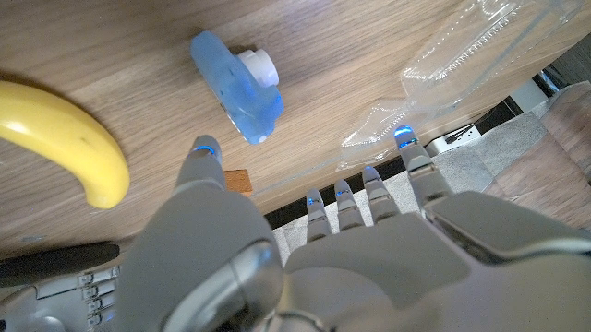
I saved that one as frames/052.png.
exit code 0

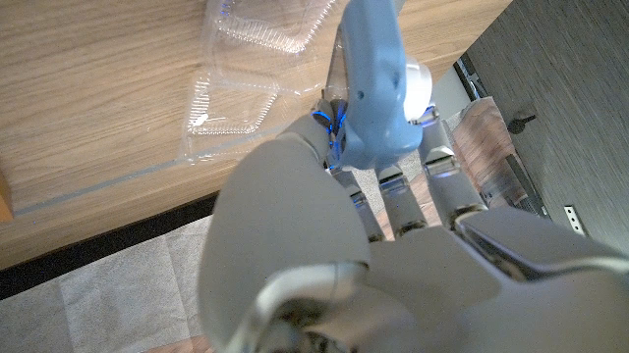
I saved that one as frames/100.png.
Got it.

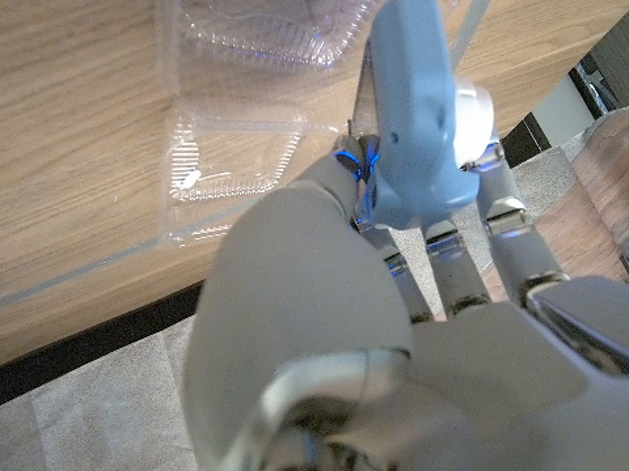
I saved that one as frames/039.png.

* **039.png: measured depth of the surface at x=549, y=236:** 507 mm
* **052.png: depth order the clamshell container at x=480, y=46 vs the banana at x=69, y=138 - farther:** the clamshell container
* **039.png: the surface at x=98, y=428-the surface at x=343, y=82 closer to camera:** the surface at x=343, y=82
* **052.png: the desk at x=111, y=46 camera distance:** 130 mm
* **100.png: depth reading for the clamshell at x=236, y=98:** 285 mm
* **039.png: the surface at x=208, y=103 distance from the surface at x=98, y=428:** 580 mm
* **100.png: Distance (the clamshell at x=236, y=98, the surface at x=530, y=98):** 1710 mm
